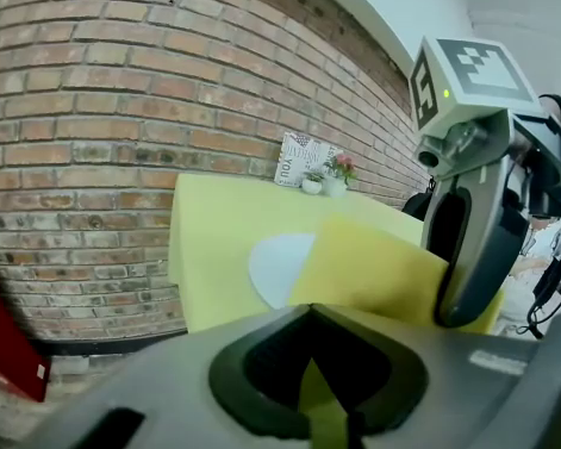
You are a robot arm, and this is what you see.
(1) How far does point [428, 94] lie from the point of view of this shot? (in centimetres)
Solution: 8.2 centimetres
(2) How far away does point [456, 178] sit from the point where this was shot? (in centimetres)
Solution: 9.6 centimetres
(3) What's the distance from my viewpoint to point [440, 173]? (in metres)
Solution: 0.114 metres
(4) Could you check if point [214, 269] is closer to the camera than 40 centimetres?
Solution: yes
